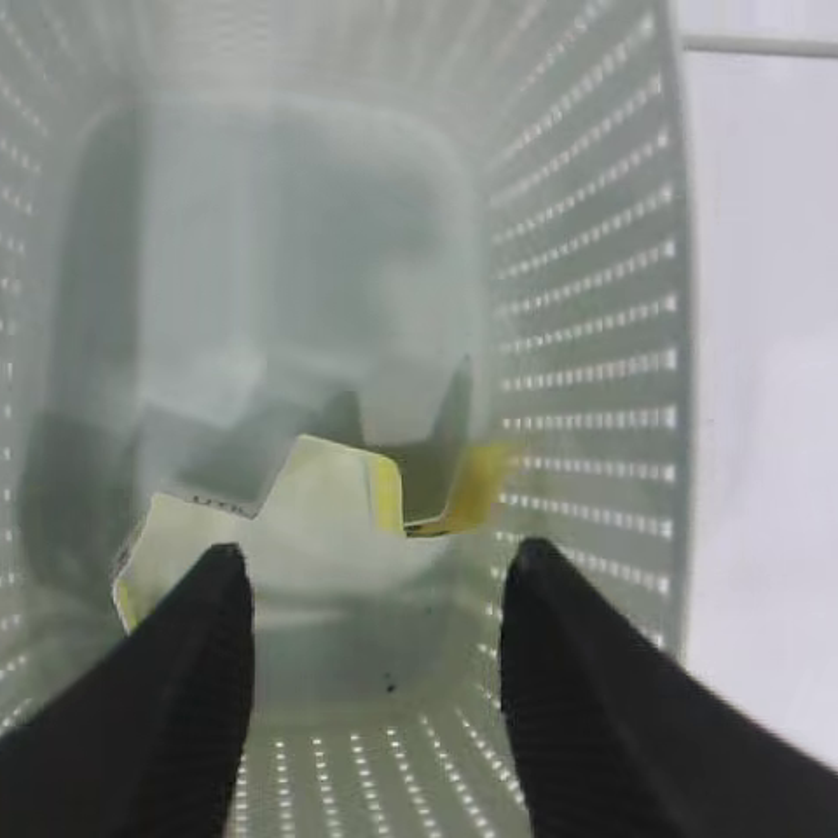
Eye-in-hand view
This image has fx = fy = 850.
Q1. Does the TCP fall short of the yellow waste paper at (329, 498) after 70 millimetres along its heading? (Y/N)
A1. Y

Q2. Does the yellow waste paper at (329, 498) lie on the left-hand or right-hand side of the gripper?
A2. left

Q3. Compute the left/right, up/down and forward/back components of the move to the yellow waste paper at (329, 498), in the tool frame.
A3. left: 11 millimetres; down: 58 millimetres; forward: 111 millimetres

